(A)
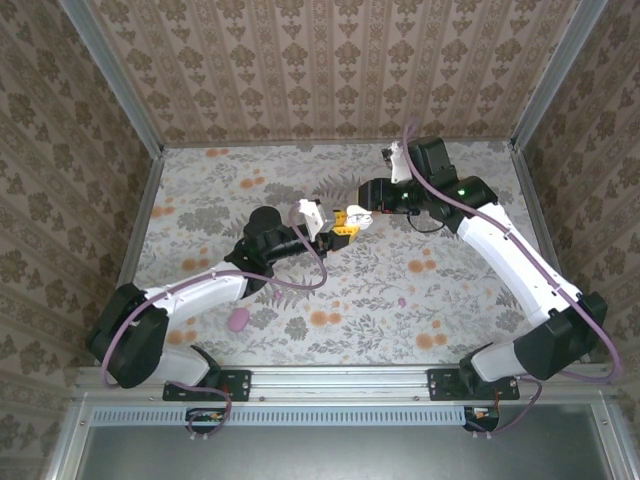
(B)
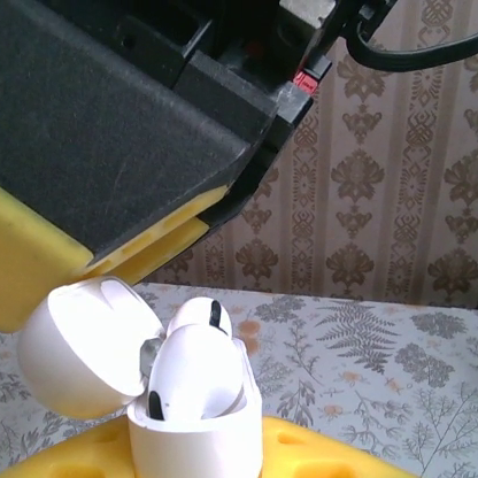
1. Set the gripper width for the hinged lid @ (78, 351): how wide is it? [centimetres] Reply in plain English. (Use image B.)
To grasp the hinged lid @ (78, 351), the gripper must open about 2.0 centimeters.
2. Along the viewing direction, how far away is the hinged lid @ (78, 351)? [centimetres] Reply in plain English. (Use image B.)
In camera coordinates, the hinged lid @ (78, 351) has a depth of 6.1 centimeters.
